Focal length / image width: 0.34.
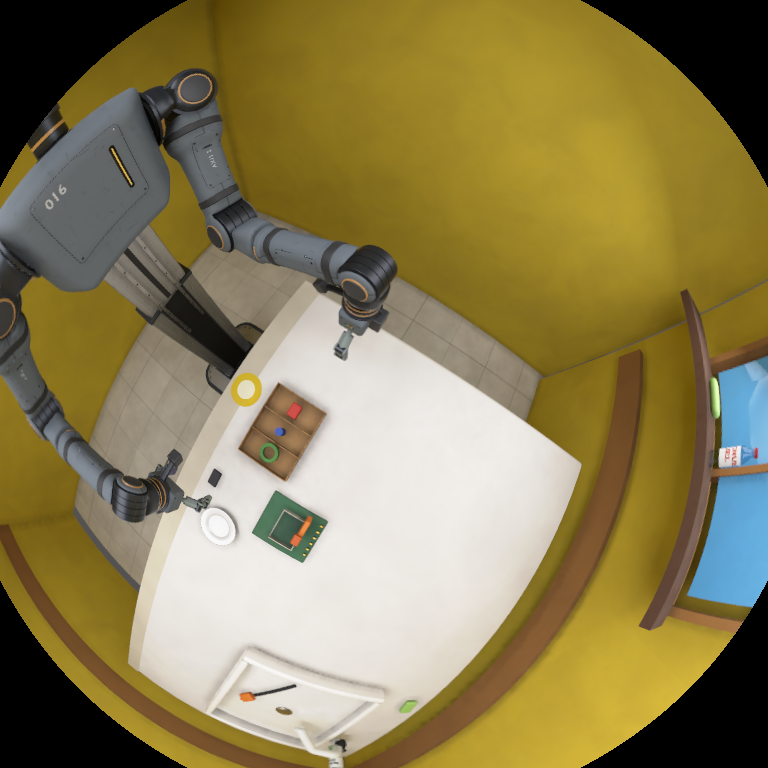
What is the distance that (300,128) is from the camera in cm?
86.4

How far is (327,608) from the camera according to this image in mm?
571

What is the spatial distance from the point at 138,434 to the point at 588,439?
276.8 centimetres

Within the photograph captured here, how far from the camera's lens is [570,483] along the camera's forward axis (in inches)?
31.05

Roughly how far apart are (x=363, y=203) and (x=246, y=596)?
1.888 m

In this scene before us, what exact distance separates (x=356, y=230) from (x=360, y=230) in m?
0.034

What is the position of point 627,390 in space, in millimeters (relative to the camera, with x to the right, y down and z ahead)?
(1167, 31, 859)

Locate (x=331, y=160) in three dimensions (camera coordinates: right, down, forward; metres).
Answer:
(-0.289, -1.228, 1.037)

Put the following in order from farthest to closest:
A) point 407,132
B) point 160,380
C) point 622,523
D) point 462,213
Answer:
point 160,380 > point 462,213 > point 407,132 > point 622,523

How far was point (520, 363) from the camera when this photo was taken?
1.788 meters

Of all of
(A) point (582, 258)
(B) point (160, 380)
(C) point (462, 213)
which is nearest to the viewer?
(A) point (582, 258)

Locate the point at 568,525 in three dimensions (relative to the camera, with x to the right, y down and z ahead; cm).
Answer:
(84.2, 64.6, 85.2)

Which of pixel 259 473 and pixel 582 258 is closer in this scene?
pixel 259 473

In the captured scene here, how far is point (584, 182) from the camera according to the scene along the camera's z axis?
1.821 feet

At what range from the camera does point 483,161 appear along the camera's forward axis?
0.733 meters

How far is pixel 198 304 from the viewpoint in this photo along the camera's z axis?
0.697m

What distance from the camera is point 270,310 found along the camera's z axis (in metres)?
1.555

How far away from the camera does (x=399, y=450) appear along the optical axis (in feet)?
2.345

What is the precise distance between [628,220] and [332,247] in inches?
45.25

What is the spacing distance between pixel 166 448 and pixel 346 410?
1.462 metres

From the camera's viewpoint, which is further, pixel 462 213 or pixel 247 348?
pixel 247 348

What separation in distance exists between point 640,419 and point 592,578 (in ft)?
2.312
